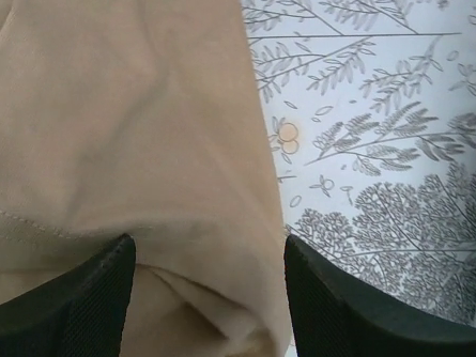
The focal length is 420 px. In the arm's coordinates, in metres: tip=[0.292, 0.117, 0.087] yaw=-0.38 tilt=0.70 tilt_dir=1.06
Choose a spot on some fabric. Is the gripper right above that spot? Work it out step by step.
Fabric: at (65, 103)
Where the gripper would land: (202, 226)
Offset right in the image ≈ -0.055 m
Offset up in the image ≈ 0.050 m
Image right, in the arm's axes = (cos(yaw), sin(yaw)) = (cos(-0.38), sin(-0.38)) = (0.929, -0.371)
Image up, in the arm's axes = (-sin(yaw), cos(yaw)) = (0.371, 0.929)
Move = offset right * image right + offset up * image up = -0.055 * (0.929, -0.371) + 0.050 * (0.371, 0.929) = (-0.033, 0.067) m
Target = tip + move = (0.292, 0.117) + (-0.033, 0.067) = (0.259, 0.184) m
Distance to move = sqrt((-0.033)^2 + 0.067^2) = 0.075 m
Lined up (within 0.02 m)? 0.075 >= 0.02, so no
